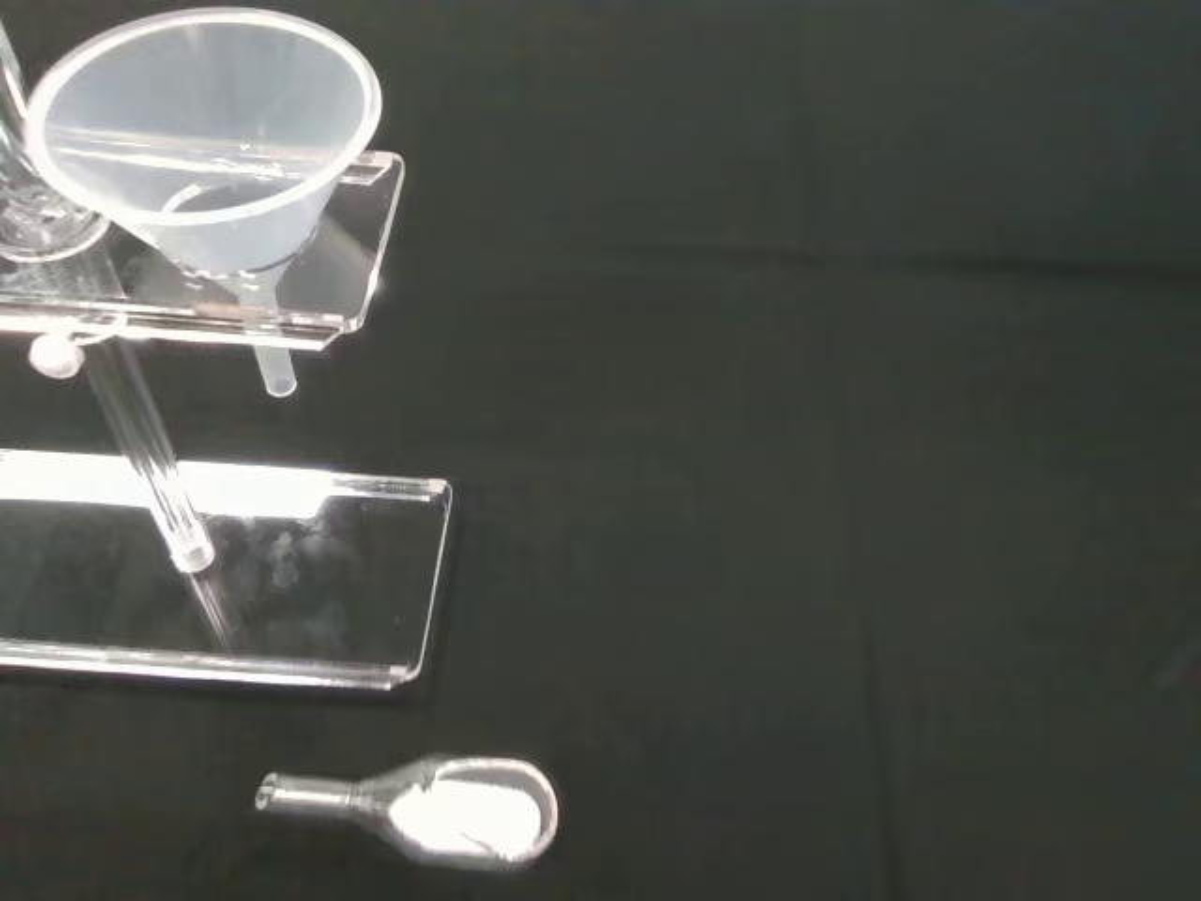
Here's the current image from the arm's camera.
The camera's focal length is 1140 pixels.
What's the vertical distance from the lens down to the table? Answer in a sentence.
It's 0.408m up.
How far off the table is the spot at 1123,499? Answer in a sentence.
Its height is 0.000m.
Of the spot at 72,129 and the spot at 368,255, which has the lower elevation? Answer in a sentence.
The spot at 368,255 is lower.
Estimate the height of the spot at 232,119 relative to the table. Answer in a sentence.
It's 0.206m up.
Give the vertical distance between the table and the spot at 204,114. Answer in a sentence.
Its height is 0.208m.
